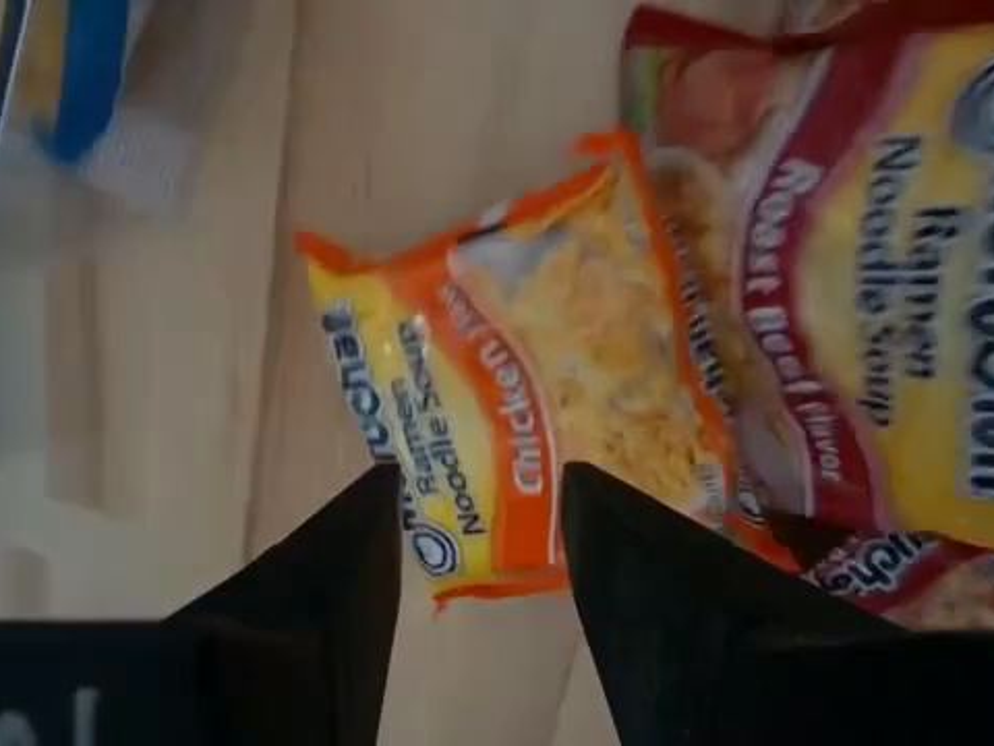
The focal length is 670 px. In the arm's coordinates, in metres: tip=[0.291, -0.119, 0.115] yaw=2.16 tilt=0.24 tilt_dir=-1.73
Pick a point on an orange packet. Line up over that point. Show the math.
Orange packet: pixel (502, 388)
Going straight down, the gripper lands at: (516, 405)
Gap right in the picture ≈ -0.004 m
Gap up in the picture ≈ 0.004 m
Picture right, in the arm's axes = (cos(yaw), sin(yaw)) = (cos(2.16), sin(2.16)) = (-0.556, 0.831)
Picture up, in the arm's axes = (-sin(yaw), cos(yaw)) = (-0.831, -0.556)
Move = gap right * picture right + gap up * picture up = -0.004 * (-0.556, 0.831) + 0.004 * (-0.831, -0.556) = (-0.001, -0.006) m
New position = tip + move = (0.291, -0.119) + (-0.001, -0.006) = (0.290, -0.125) m
Length of the move = sqrt((-0.001)^2 + (-0.006)^2) = 0.006 m
Lined up before the move (within 0.02 m)? 0.006 < 0.02, so yes
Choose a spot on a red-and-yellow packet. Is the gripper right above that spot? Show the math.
Red-and-yellow packet: pixel (883, 311)
Going straight down, the gripper lands at: (516, 405)
Gap right in the picture ≈ 0.082 m
Gap up in the picture ≈ 0.026 m
Picture right, in the arm's axes = (cos(yaw), sin(yaw)) = (cos(2.16), sin(2.16)) = (-0.556, 0.831)
Picture up, in the arm's axes = (-sin(yaw), cos(yaw)) = (-0.831, -0.556)
Move = gap right * picture right + gap up * picture up = 0.082 * (-0.556, 0.831) + 0.026 * (-0.831, -0.556) = (-0.067, 0.054) m
New position = tip + move = (0.291, -0.119) + (-0.067, 0.054) = (0.224, -0.065) m
Length of the move = sqrt((-0.067)^2 + 0.054^2) = 0.086 m
Lined up (within 0.02 m)? 0.086 >= 0.02, so no
